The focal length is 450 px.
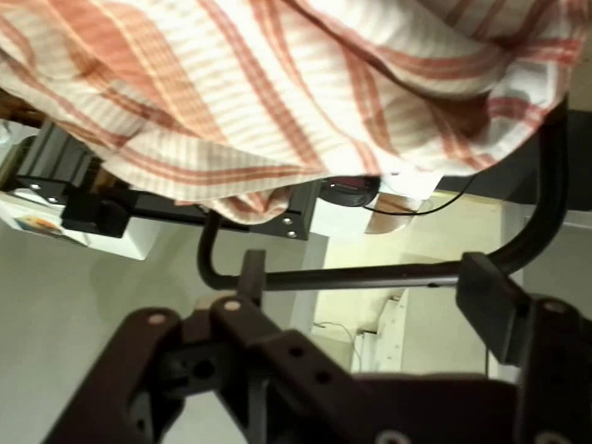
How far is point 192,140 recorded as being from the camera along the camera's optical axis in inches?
9.40

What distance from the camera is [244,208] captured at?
296 mm

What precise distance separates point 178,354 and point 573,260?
259.4 cm

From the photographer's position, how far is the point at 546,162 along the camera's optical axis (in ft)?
0.834

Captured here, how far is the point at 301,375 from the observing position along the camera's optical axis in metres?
0.086

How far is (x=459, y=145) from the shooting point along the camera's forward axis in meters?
0.173

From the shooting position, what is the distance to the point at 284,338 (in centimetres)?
9.8

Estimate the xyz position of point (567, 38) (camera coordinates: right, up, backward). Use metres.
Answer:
(0.093, 0.063, -0.159)

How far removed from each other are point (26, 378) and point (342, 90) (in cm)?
235.4

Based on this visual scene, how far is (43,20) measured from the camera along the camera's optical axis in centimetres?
20.9

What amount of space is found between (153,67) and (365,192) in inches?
30.12

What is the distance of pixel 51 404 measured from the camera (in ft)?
6.467

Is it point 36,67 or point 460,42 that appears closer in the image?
point 460,42

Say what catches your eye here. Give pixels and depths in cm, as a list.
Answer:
- blanket (248, 104): 20.3 cm

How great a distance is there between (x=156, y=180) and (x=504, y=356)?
0.193 meters

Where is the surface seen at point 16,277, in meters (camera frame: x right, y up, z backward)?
(-1.380, -0.273, -2.180)

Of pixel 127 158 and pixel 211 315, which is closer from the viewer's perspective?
pixel 211 315

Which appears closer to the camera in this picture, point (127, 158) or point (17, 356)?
point (127, 158)
